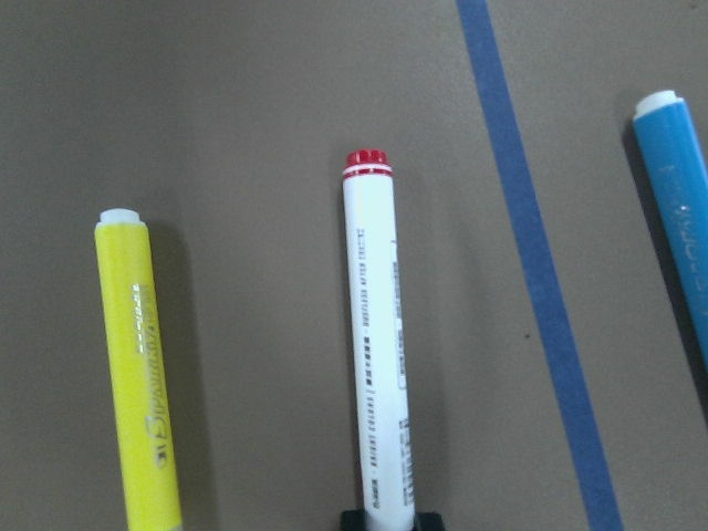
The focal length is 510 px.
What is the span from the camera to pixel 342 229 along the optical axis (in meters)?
0.17

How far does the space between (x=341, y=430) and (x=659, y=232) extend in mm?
119

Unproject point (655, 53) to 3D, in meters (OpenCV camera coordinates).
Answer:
(0.101, -0.071, 0.171)

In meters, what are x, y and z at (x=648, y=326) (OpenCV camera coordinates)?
(0.093, 0.019, 0.161)

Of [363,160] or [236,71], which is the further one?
[236,71]

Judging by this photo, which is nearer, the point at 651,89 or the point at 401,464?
the point at 401,464

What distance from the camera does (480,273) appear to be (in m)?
0.17

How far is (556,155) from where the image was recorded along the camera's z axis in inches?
6.62

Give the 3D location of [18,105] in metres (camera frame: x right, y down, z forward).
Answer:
(-0.117, -0.056, 0.177)

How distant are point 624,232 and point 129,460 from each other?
168mm

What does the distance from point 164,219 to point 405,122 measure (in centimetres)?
8.7

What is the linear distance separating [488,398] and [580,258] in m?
0.05

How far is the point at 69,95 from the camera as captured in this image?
177mm

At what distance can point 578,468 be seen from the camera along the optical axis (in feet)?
0.52

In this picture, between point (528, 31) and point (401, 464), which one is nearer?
point (401, 464)

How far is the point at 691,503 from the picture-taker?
15.5cm

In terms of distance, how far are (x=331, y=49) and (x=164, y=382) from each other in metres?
0.12

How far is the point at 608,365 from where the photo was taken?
16.0cm

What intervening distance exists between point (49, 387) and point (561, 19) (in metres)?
0.21

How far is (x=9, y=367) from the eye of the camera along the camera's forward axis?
168 millimetres

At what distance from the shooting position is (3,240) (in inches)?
6.78
